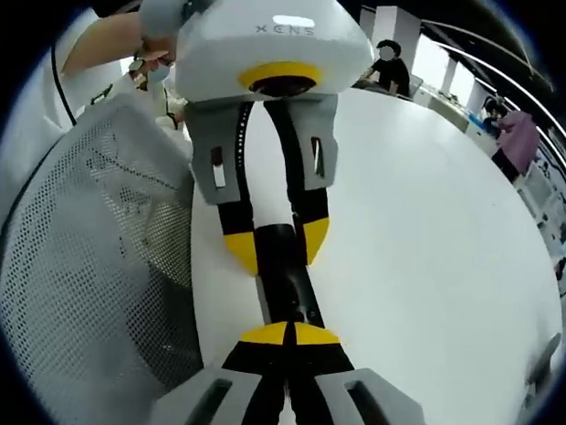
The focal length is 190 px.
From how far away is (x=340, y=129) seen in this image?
34.9 centimetres

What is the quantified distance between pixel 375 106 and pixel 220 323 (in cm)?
66.8

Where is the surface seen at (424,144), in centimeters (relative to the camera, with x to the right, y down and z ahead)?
(34.5, -17.6, 36.3)

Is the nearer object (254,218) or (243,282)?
(243,282)

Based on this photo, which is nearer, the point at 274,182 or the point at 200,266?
the point at 200,266

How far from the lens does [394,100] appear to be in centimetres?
63.2

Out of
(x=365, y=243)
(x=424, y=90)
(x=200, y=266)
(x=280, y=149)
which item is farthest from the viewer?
(x=424, y=90)

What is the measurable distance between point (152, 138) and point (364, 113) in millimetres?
481

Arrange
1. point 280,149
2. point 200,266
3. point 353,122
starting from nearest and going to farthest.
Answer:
1. point 200,266
2. point 280,149
3. point 353,122

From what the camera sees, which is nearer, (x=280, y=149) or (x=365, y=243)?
(x=365, y=243)

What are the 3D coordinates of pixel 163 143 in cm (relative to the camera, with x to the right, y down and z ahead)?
(-15.9, -9.6, 21.2)

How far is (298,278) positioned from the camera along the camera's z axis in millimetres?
154

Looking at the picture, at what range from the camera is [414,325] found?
4.97 inches

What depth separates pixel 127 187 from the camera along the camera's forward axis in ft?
0.49

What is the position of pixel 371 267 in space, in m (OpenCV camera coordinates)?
(0.085, 0.052, 0.167)

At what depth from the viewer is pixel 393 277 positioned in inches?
6.29

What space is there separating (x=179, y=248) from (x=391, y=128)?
1.626ft

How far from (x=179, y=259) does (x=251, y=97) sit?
0.544ft

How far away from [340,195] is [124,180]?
0.807ft

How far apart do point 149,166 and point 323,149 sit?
19.6 centimetres

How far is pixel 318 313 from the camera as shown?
136mm

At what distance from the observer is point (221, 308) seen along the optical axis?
0.460 ft

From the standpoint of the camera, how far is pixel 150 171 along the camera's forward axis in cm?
18.5
